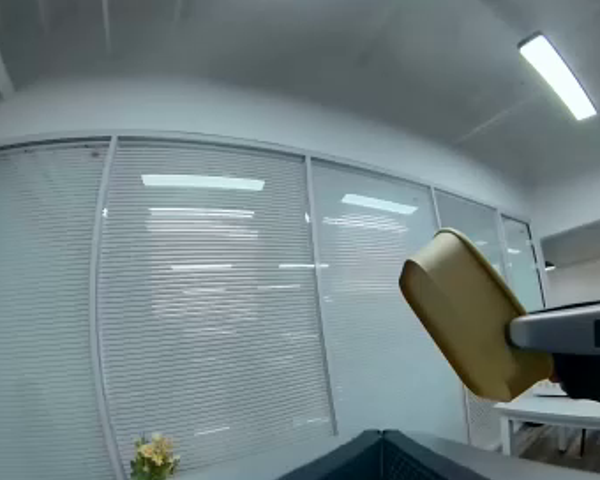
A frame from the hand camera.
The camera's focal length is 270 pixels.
Estimate the camera's range to the point at (558, 193).
A: 464 centimetres B: 238 centimetres
B
Quick one: depth of the point at (207, 78)?
A: 165 centimetres B: 110 centimetres C: 247 centimetres
A
Pick the nearer of the point at (510, 348) and the point at (232, 237).
A: the point at (510, 348) B: the point at (232, 237)
A
How much distance separates the camera from the point at (355, 87)?
A: 209 centimetres B: 412 centimetres
A
In this photo, does the point at (288, 378) lie less than 290 centimetres from the point the shot was taken from?
A: No B: Yes
B
Judging from the image, how far is the point at (232, 237) from the point at (355, 87)?
A: 159 centimetres B: 495 centimetres C: 281 centimetres
A
The point at (581, 126) is how far from the camera?
A: 455 centimetres B: 214 centimetres
B
